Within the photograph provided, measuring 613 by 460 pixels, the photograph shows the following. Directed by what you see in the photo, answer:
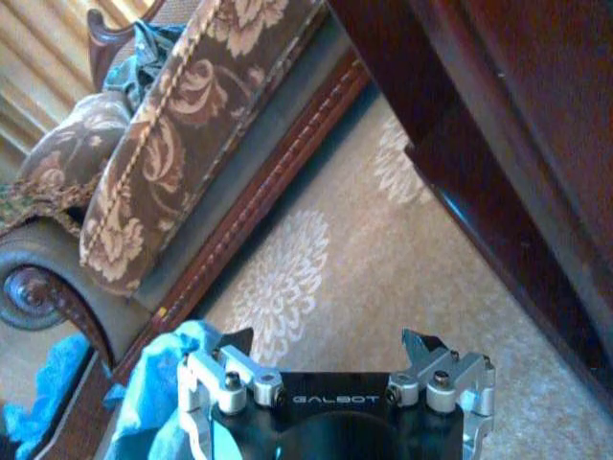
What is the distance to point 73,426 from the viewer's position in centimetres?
134.6

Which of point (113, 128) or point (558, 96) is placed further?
point (113, 128)

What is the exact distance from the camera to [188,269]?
100.7cm

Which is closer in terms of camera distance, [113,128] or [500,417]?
[500,417]

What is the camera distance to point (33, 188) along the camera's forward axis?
0.913m

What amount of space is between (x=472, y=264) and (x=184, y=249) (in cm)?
81.7

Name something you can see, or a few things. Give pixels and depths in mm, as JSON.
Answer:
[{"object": "bag", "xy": [158, 388], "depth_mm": 432}]

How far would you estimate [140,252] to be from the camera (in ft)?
2.843

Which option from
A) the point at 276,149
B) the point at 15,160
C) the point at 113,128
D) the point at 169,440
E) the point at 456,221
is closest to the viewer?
the point at 169,440

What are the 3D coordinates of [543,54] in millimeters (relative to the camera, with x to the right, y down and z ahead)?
(110, -64, 145)

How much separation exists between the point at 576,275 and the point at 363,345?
1.245ft

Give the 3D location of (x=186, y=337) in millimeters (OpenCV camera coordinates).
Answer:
(-167, 103, 420)

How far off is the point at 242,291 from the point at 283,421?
0.923 metres

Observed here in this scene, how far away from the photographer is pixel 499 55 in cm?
14.8

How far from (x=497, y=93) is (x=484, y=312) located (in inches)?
12.68

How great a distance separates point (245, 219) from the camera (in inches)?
37.75

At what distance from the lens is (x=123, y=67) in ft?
4.744

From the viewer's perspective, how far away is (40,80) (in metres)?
2.096
